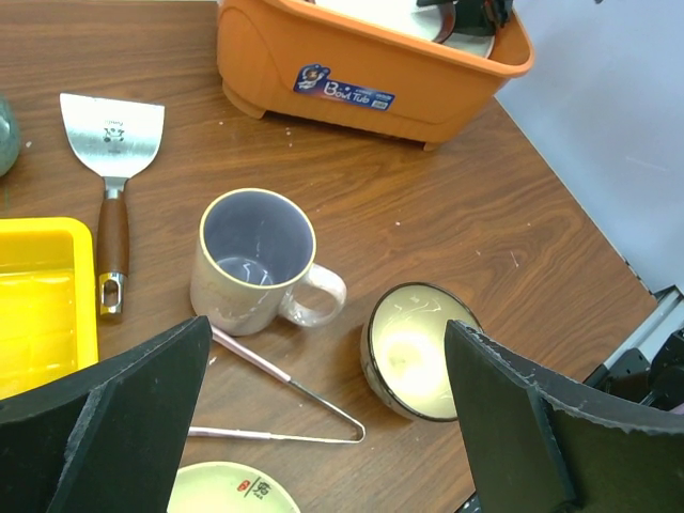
**If someone crossed the mug at (254,251) over to the gripper's opposite side, would it move left or right as seen by the camera?**
Right

**If the robot turned its wrist camera as little as possible so that the metal spatula at (114,134) just slipped out of view, would it turn left or right?**
Right

**Would a person facing the camera need to reach to their right to get the metal spatula at (114,134)?**
Yes

